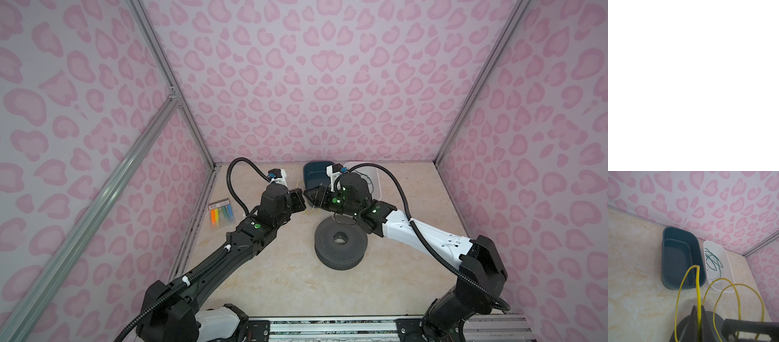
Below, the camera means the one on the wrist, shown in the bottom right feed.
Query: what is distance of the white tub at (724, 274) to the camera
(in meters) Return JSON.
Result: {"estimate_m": 0.493}
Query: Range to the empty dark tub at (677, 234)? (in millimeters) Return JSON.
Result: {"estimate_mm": 438}
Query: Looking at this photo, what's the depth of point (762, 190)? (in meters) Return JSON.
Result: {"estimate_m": 0.416}
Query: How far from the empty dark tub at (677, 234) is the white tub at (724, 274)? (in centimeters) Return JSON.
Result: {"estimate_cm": 30.6}
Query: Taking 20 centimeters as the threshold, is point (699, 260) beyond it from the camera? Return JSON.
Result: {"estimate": true}
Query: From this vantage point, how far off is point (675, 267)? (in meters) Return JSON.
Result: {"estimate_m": 0.393}
